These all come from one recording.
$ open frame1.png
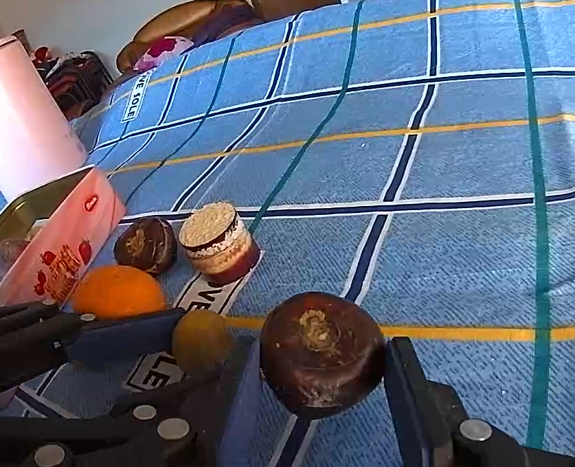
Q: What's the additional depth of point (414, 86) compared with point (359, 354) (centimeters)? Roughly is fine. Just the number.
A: 20
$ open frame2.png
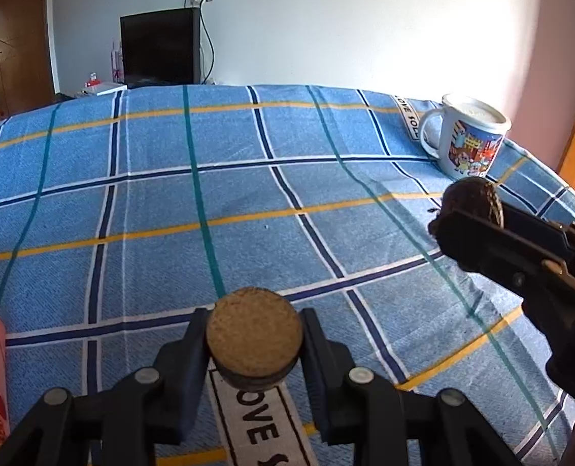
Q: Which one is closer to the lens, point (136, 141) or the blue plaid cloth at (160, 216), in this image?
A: blue plaid cloth at (160, 216)
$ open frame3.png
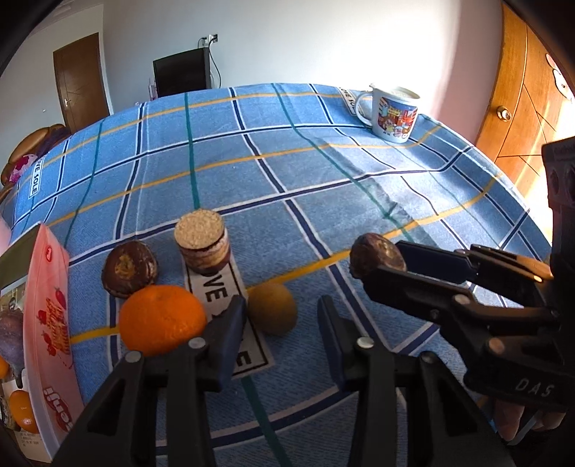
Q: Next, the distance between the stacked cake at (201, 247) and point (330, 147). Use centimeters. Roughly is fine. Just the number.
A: 22
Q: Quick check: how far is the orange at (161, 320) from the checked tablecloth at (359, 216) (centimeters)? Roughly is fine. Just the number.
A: 16
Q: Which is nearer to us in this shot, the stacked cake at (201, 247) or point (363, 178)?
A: stacked cake at (201, 247)
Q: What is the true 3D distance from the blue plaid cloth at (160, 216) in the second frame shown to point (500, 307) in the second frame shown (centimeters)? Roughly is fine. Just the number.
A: 27
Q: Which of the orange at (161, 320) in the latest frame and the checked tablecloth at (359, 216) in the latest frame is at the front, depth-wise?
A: orange
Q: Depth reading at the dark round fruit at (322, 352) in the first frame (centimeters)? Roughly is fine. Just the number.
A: 11
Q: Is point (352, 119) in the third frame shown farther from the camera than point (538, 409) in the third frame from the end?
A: Yep
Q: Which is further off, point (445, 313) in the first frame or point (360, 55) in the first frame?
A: point (360, 55) in the first frame
